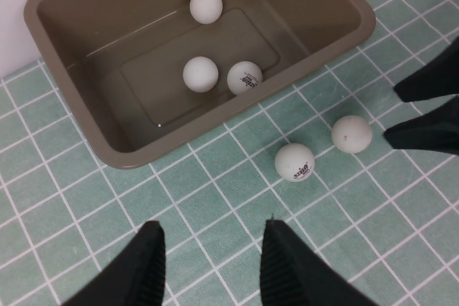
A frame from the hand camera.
Does the ball at (x=295, y=157) measure less than 3.1 inches from side to side? (Y/N)
Y

